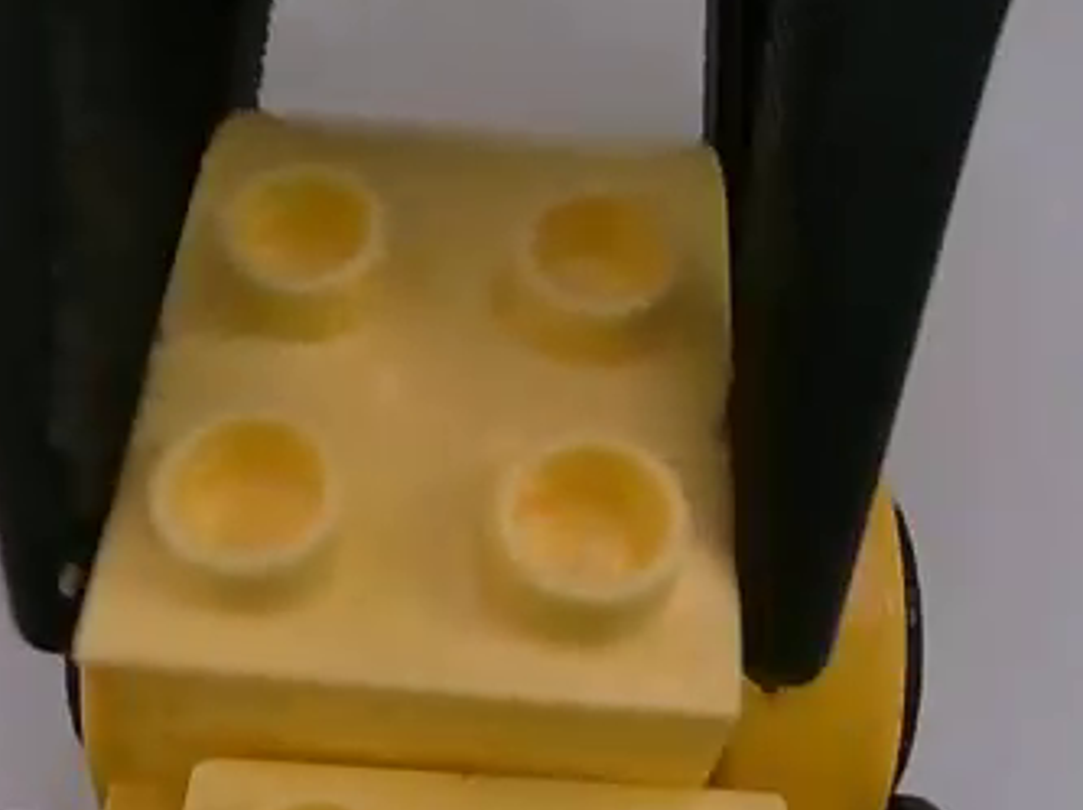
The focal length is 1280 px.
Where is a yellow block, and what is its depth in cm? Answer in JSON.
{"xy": [417, 528], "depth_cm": 6.6}
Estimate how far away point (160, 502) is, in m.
0.065
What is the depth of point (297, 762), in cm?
6.5
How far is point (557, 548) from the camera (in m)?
0.066
